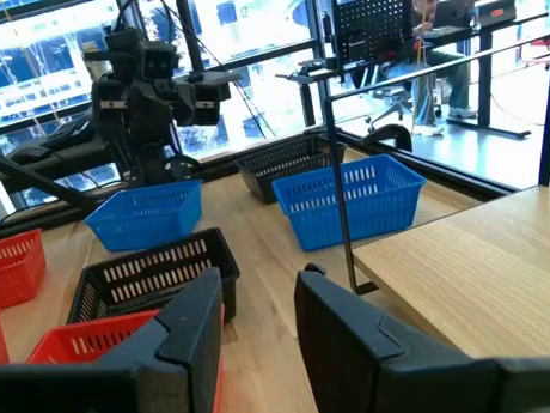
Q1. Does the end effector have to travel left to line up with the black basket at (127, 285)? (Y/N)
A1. Y

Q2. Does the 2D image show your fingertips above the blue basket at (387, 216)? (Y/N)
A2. N

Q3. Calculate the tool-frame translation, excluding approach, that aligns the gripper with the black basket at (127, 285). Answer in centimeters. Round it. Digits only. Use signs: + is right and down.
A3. [-12, 17]

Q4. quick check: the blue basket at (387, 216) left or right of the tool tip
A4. right

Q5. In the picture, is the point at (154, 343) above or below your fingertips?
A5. below

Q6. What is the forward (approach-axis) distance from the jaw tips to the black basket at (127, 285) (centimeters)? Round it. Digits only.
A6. 28

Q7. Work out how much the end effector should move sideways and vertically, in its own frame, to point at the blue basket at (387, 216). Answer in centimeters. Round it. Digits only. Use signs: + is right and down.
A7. [17, 9]

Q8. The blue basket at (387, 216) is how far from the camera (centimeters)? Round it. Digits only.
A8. 43

